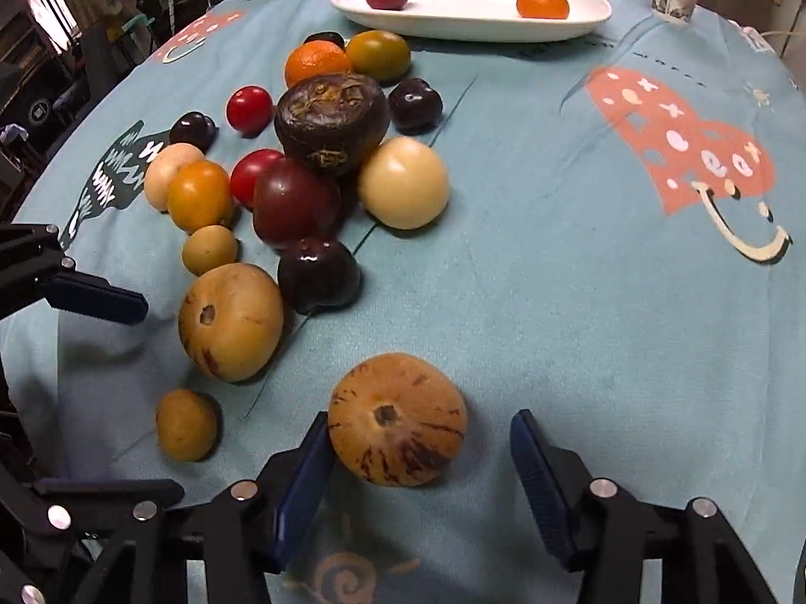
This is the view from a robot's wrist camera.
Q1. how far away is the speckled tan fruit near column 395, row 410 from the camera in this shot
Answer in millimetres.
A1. The distance from the camera to the speckled tan fruit near column 395, row 410 is 95 millimetres.

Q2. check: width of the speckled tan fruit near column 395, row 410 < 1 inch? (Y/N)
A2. N.

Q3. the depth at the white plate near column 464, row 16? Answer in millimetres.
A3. In this image, the depth of the white plate near column 464, row 16 is roughly 169 millimetres.

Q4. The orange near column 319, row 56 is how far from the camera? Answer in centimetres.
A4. The distance between the lens and the orange near column 319, row 56 is 16.5 centimetres.

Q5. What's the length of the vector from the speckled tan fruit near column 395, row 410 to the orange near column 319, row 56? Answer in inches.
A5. A straight line from the speckled tan fruit near column 395, row 410 to the orange near column 319, row 56 would be 7.9 inches long.

